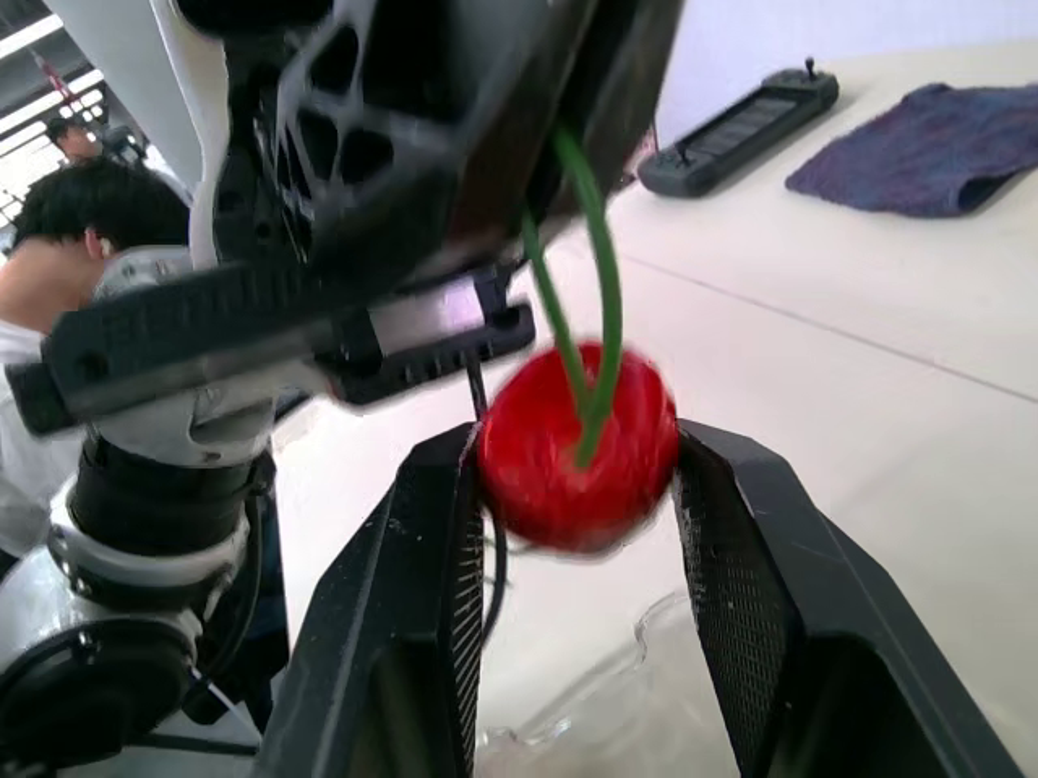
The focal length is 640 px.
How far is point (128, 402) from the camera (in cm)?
9.4
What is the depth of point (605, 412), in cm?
7.9
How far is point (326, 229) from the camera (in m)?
0.07
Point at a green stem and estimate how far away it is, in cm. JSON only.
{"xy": [531, 242], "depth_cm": 6.5}
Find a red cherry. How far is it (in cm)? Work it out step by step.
Location: (560, 506)
Edges: (479, 449), (676, 453)
Span in the image = sqrt((676 - 479)**2 + (453 - 449)**2) = 197 px
True span ~ 2.5 cm
Depth = focal length * true span / span in the image = 640 * 2.5 / 197 = 8.1 cm
